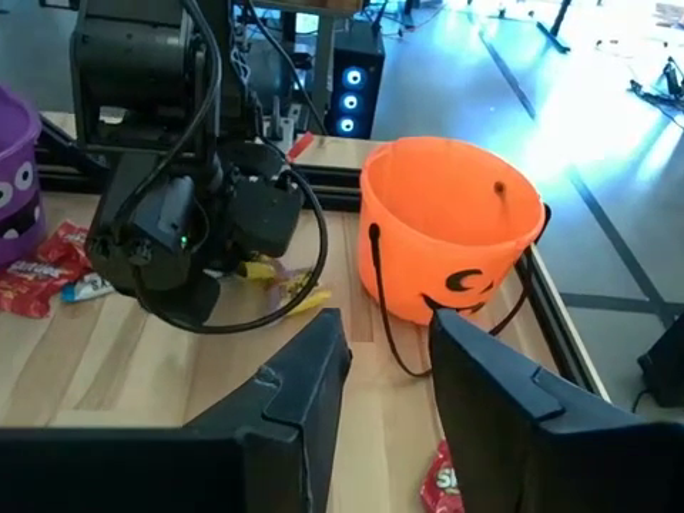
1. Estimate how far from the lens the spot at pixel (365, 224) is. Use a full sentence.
The estimated depth of the spot at pixel (365, 224) from the camera is 43.2 centimeters.
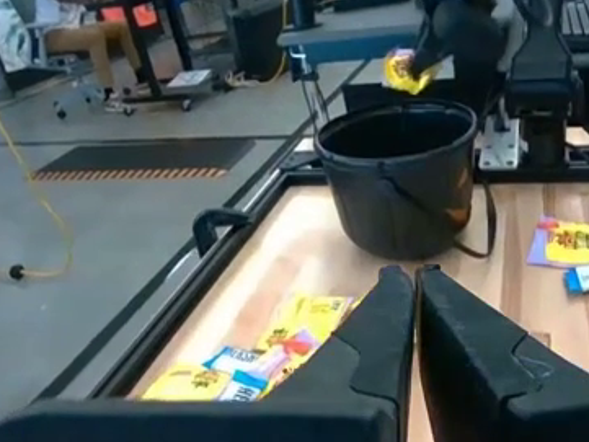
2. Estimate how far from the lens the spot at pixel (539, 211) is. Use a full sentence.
The estimated depth of the spot at pixel (539, 211) from the camera is 59.5 centimeters.
